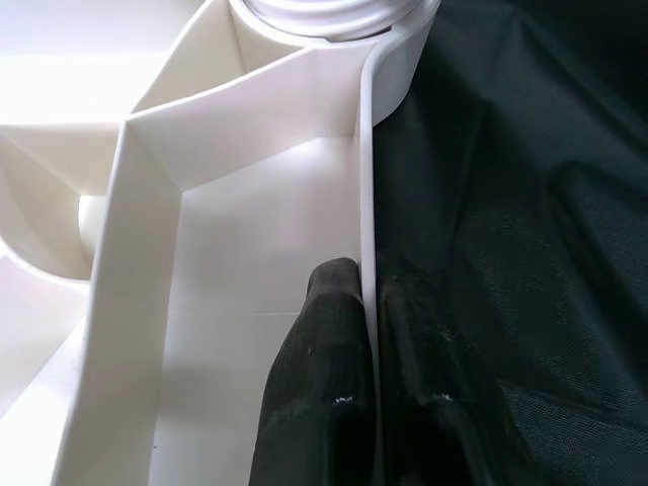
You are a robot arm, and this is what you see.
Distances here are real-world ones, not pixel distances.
Input: how far between the spot at (x=463, y=128) and the spot at (x=301, y=146)
Output: 6.8 centimetres
Input: The spot at (x=463, y=128): more than 10 centimetres from the lens or not?
Output: yes
Input: For this image, determine the depth of the spot at (x=244, y=275).
Output: 14.4 centimetres
Input: the spot at (x=511, y=317) vs the spot at (x=271, y=142), which is further away
Output: the spot at (x=271, y=142)
